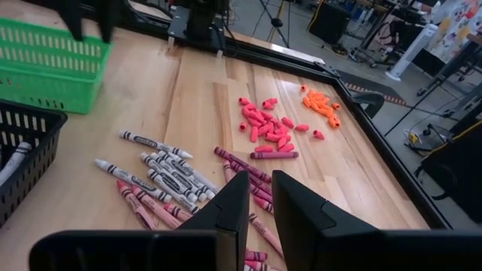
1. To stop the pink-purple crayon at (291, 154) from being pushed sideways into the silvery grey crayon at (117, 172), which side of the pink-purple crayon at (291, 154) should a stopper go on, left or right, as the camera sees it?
left
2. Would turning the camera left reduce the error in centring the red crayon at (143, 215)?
yes
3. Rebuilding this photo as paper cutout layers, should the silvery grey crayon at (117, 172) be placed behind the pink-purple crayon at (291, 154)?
no
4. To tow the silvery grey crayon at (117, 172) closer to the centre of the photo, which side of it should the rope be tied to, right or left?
right
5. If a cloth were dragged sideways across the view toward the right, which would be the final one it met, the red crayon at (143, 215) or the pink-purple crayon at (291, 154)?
the pink-purple crayon
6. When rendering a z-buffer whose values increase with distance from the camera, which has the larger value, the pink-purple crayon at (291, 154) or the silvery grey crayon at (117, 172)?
the pink-purple crayon
